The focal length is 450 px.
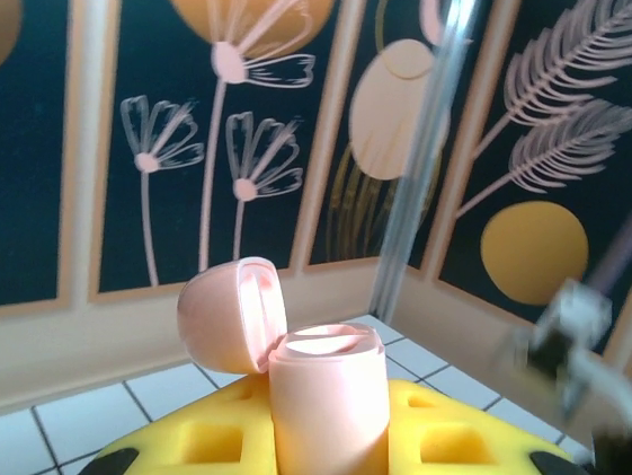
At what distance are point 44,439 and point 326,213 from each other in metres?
0.499

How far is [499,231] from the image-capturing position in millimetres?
790

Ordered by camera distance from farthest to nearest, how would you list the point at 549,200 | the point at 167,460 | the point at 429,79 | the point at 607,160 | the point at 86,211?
the point at 429,79 > the point at 549,200 > the point at 607,160 > the point at 86,211 > the point at 167,460

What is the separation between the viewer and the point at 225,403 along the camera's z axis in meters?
0.076

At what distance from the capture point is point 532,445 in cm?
6.3

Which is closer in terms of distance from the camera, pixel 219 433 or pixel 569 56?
pixel 219 433

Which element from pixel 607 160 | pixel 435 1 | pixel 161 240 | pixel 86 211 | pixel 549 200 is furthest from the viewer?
pixel 435 1

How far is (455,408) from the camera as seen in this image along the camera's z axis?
7.5 centimetres

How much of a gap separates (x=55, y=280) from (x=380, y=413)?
534mm

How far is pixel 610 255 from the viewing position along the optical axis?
667 millimetres

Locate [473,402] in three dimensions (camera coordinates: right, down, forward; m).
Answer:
(0.247, 0.257, 0.686)

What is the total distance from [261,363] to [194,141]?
20.70 inches

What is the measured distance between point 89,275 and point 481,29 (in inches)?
29.46

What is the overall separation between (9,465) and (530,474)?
0.525 metres

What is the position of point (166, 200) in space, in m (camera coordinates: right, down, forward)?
(-0.188, -0.047, 0.565)

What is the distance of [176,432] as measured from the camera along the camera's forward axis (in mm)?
67

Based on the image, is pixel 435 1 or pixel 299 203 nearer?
pixel 299 203

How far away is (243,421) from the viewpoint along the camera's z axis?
7.0 centimetres

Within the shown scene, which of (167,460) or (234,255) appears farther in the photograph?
(234,255)

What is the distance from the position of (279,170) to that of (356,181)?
0.587 ft

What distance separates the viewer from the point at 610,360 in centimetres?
67.2

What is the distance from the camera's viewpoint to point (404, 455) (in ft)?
0.205

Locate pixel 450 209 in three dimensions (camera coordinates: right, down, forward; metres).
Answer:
(0.260, -0.055, 0.857)
